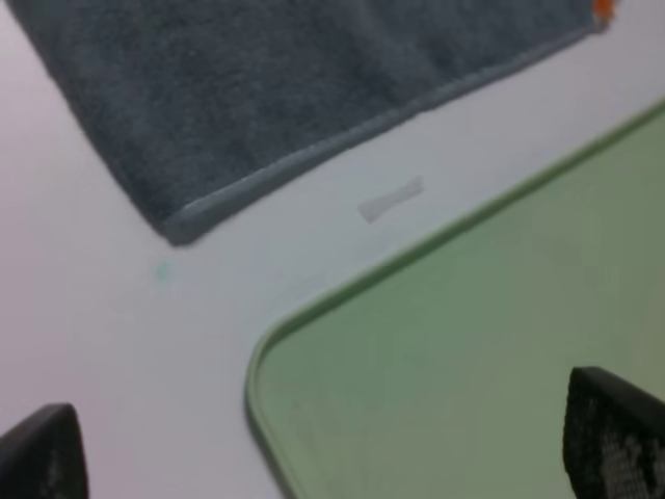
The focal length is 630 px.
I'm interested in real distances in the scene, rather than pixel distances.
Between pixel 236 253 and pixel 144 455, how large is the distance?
0.098 m

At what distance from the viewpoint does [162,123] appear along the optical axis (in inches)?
11.39

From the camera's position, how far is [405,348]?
1.066 feet

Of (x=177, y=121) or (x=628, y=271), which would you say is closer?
(x=177, y=121)

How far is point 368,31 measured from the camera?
326mm

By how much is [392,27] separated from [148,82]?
12.8 centimetres

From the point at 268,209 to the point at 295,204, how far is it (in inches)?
0.56

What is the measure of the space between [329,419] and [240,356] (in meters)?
0.054

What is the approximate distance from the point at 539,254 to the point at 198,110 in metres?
0.202

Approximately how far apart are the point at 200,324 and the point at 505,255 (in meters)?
0.171

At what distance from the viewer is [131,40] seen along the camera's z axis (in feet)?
0.944

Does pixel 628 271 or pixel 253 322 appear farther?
pixel 628 271

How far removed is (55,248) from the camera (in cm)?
27.5

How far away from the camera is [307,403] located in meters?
0.305

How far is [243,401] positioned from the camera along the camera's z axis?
297mm

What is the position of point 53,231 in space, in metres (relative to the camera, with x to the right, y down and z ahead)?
(-0.121, -0.008, 0.276)

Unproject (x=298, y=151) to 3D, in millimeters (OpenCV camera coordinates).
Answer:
(-17, -49, 313)

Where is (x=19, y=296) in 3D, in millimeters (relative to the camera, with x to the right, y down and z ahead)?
(-132, 19, 269)

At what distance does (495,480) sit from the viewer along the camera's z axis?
0.335m

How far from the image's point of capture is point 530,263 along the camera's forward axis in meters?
0.357

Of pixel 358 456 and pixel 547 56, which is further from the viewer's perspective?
pixel 547 56
